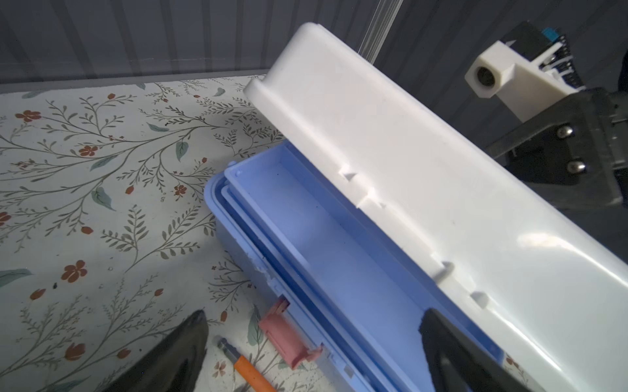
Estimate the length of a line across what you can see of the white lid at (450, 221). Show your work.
Actual span ≈ 5.9 cm
Opposite edges: (414, 260), (501, 167)
Apparent span = sqrt((501 - 414)^2 + (260 - 167)^2) = 127 px
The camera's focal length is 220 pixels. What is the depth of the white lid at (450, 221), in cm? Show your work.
Depth = focal length * actual span / apparent span = 220 * 5.9 / 127 = 10.2 cm
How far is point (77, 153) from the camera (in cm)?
24.5
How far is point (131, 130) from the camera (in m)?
0.28
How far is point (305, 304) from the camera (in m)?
0.15
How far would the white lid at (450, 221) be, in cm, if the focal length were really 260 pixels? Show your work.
Depth = focal length * actual span / apparent span = 260 * 5.9 / 127 = 12.1 cm
